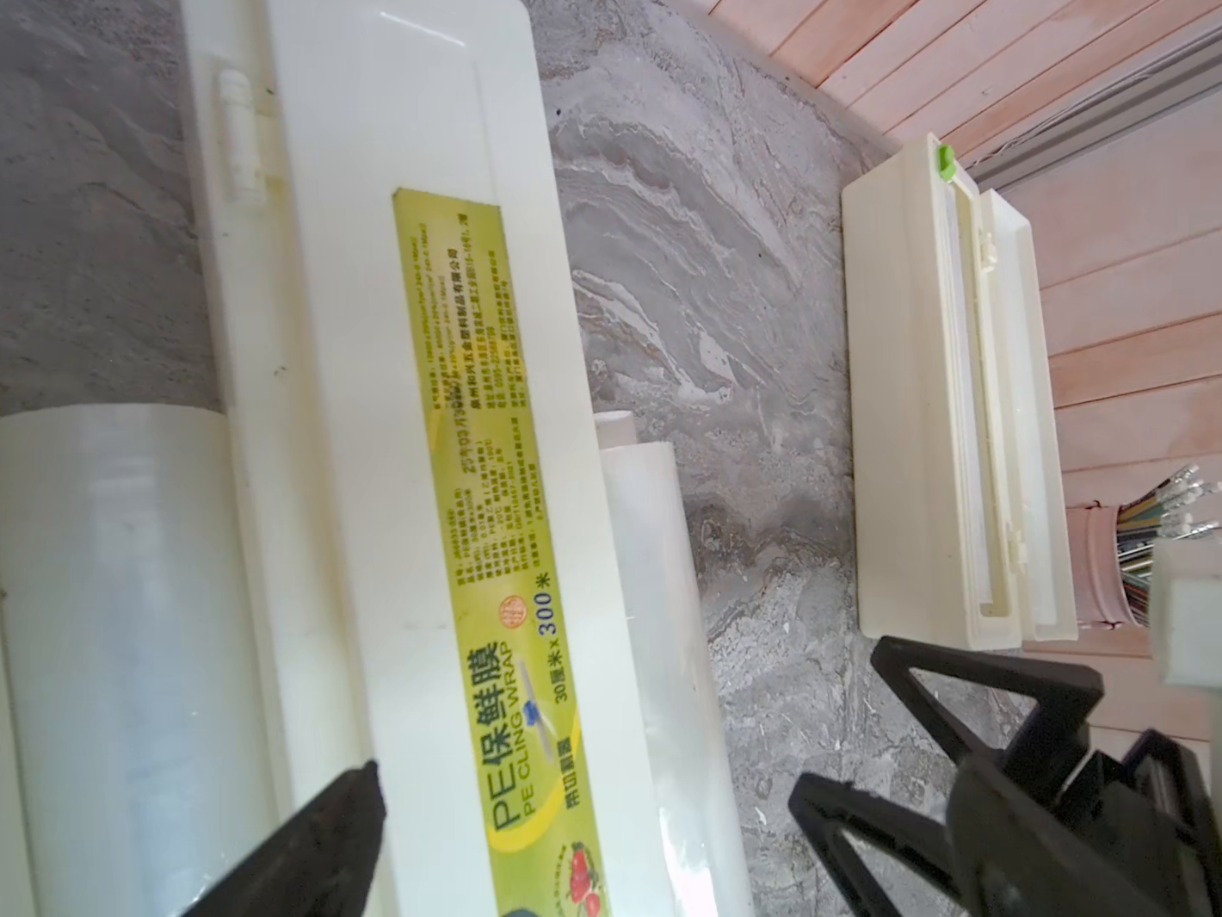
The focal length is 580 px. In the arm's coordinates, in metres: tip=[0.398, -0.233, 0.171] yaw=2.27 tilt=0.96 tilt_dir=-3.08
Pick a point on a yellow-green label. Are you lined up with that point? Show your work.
Yellow-green label: pixel (461, 301)
Going straight down, the gripper lands at: (492, 731)
Gap right in the picture: about -0.019 m
Gap up in the picture: about 0.101 m
Picture right, in the arm's axes = (cos(yaw), sin(yaw)) = (cos(2.27), sin(2.27)) = (-0.644, 0.765)
Picture up, in the arm's axes = (-sin(yaw), cos(yaw)) = (-0.765, -0.644)
Move = gap right * picture right + gap up * picture up = -0.019 * (-0.644, 0.765) + 0.101 * (-0.765, -0.644) = (-0.065, -0.080) m
New position = tip + move = (0.398, -0.233) + (-0.065, -0.080) = (0.333, -0.313) m
Distance to move = sqrt((-0.065)^2 + (-0.080)^2) = 0.103 m
Lined up (within 0.02 m)? 0.103 >= 0.02, so no
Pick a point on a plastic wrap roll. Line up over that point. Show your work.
Plastic wrap roll: pixel (111, 484)
Going straight down, the gripper lands at: (492, 731)
Gap right in the picture: about -0.081 m
Gap up in the picture: about 0.055 m
Picture right, in the arm's axes = (cos(yaw), sin(yaw)) = (cos(2.27), sin(2.27)) = (-0.644, 0.765)
Picture up, in the arm's axes = (-sin(yaw), cos(yaw)) = (-0.765, -0.644)
Move = gap right * picture right + gap up * picture up = -0.081 * (-0.644, 0.765) + 0.055 * (-0.765, -0.644) = (0.010, -0.097) m
New position = tip + move = (0.398, -0.233) + (0.010, -0.097) = (0.408, -0.330) m
Distance to move = sqrt(0.010^2 + (-0.097)^2) = 0.098 m
Lined up before the move (within 0.02 m)? 0.098 >= 0.02, so no
